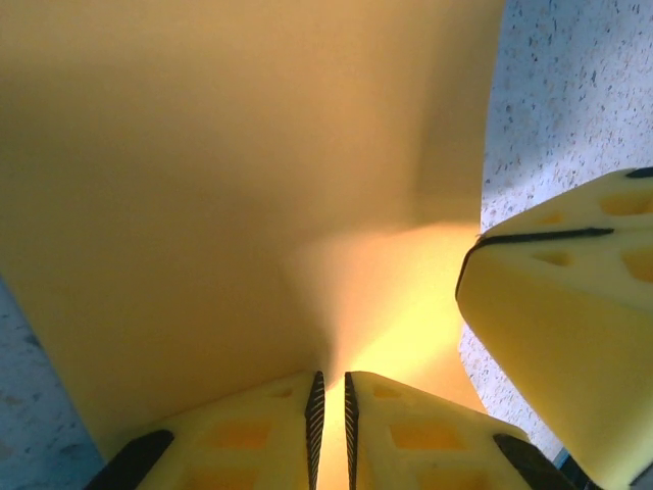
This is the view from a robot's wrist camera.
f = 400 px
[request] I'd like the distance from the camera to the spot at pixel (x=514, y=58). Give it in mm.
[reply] Approximately 104 mm.
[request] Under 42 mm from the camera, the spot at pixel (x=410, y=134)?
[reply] No.
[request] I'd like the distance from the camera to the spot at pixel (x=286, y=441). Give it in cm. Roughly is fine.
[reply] Approximately 6 cm.
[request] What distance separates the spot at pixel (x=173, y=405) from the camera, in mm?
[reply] Approximately 68 mm.
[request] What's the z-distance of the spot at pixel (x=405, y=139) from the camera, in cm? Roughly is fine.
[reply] Approximately 8 cm.
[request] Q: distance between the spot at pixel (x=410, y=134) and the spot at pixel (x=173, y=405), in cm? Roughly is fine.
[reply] Approximately 7 cm.
